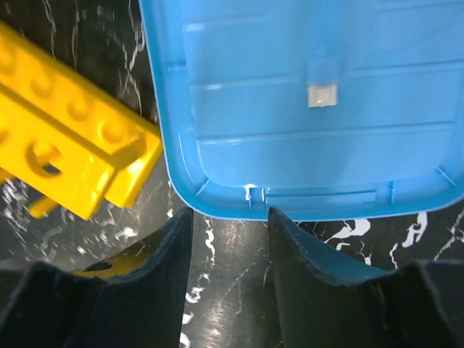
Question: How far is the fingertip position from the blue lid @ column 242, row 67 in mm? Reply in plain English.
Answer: The blue lid @ column 242, row 67 lies roughly 113 mm from the fingertips.

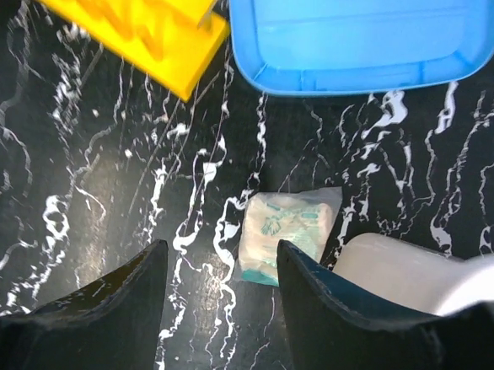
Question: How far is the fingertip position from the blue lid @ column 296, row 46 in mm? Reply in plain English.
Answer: The blue lid @ column 296, row 46 lies roughly 234 mm from the fingertips.

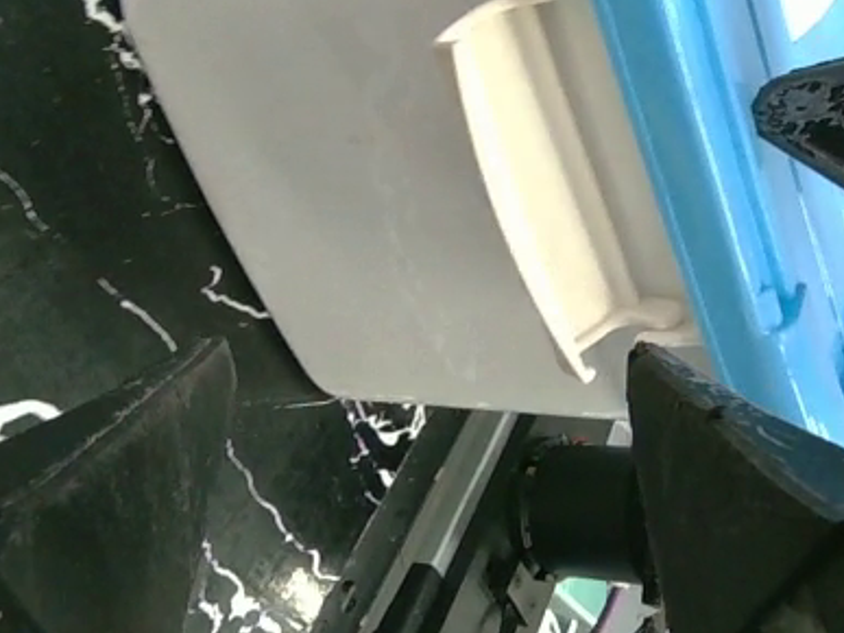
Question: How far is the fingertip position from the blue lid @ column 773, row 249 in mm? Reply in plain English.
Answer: The blue lid @ column 773, row 249 lies roughly 86 mm from the fingertips.

